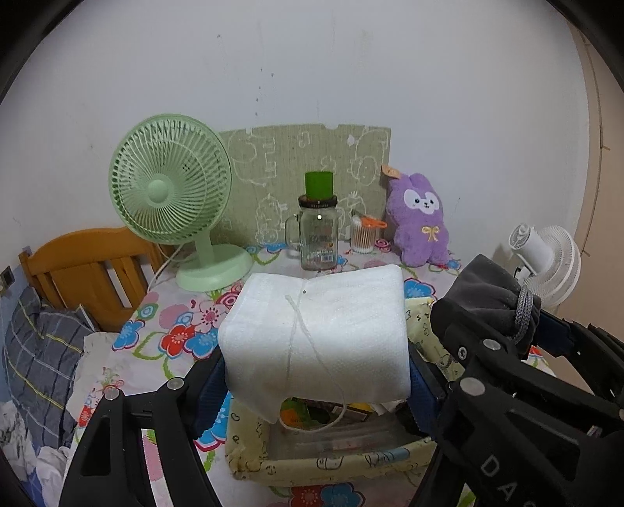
What would you say the width of the green lid is? (in cm) 4.9 centimetres.
Depth comparison between the yellow cartoon-print fabric bin and the green lid: which is farther? The green lid.
